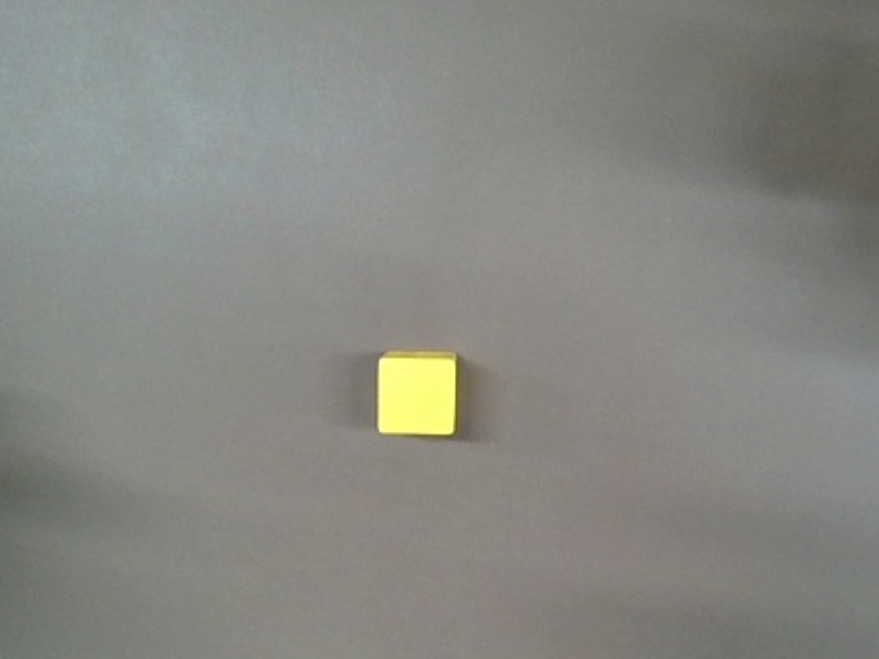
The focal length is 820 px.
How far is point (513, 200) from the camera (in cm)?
55.2
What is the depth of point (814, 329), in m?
0.564
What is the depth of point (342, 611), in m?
0.619
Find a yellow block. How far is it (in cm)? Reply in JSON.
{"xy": [418, 382], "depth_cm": 52.8}
